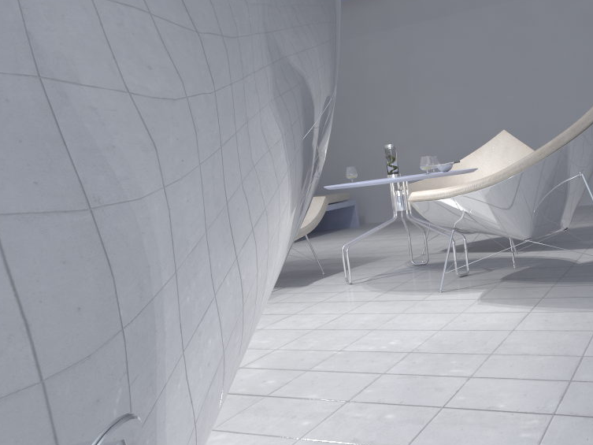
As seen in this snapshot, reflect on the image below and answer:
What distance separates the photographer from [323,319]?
9.57ft

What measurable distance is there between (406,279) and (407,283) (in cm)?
13

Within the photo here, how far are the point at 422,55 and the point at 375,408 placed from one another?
6391mm

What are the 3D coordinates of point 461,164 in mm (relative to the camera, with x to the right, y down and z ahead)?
(1148, -406, 4894)

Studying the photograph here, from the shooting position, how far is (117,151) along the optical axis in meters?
0.24

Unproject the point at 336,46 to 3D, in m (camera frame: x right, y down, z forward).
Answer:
(0.02, -0.09, 0.37)

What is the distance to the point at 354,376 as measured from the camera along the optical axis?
6.73 feet

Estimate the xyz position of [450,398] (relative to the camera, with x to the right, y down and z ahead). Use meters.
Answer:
(0.38, 0.43, 1.77)

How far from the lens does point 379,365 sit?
7.01ft

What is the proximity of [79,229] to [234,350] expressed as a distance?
25cm

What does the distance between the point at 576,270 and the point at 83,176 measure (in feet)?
11.3

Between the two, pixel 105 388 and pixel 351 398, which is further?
pixel 351 398

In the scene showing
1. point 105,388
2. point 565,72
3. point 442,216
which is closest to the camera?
point 105,388

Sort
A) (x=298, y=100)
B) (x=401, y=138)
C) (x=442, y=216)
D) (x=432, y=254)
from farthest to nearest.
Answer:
(x=401, y=138)
(x=432, y=254)
(x=442, y=216)
(x=298, y=100)

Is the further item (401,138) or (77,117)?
(401,138)

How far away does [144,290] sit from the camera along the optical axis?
29cm

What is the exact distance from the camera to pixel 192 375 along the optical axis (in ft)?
1.28

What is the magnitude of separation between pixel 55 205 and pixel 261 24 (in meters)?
0.11

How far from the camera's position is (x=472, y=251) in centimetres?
451

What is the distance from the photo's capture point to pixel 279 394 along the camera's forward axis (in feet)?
6.40

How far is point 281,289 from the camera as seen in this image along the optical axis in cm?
387

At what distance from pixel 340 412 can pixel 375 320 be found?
104 cm
